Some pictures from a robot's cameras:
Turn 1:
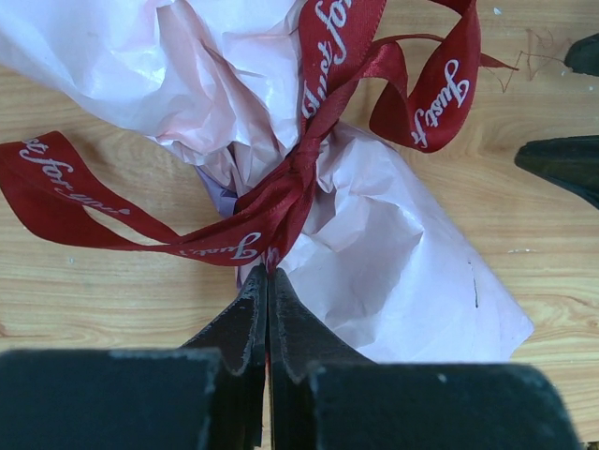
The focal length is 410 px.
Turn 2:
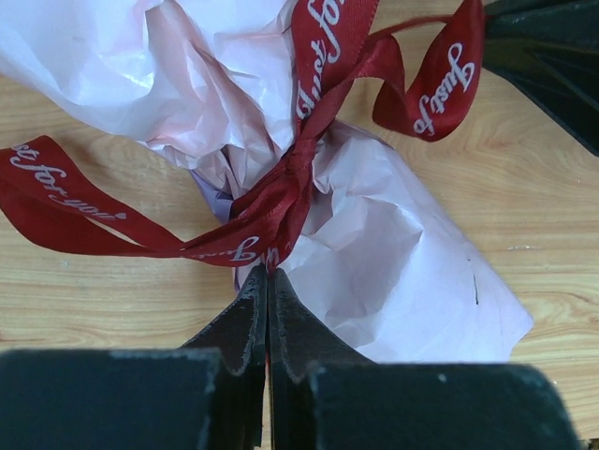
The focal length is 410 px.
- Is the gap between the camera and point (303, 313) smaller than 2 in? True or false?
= False
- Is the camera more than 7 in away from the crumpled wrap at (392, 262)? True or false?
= False
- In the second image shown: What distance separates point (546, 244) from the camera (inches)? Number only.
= 8.7
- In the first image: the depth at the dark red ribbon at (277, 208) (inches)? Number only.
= 5.1
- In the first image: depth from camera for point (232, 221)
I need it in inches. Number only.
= 5.3
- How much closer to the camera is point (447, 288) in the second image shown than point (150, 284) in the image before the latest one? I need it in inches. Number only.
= 1.5
